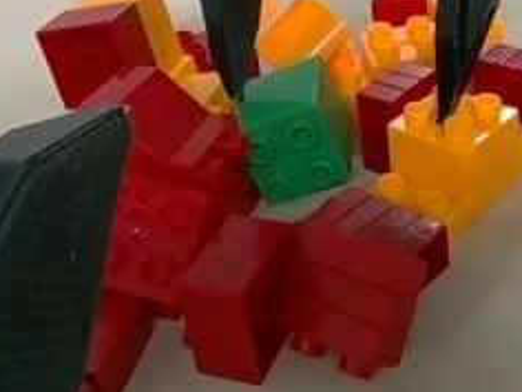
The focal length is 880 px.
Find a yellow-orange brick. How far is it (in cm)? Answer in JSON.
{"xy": [461, 156], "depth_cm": 26.1}
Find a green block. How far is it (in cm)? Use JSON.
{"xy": [299, 133], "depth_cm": 27.9}
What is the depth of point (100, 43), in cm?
29.9
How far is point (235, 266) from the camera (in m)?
0.219
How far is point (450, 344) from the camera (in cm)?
23.8
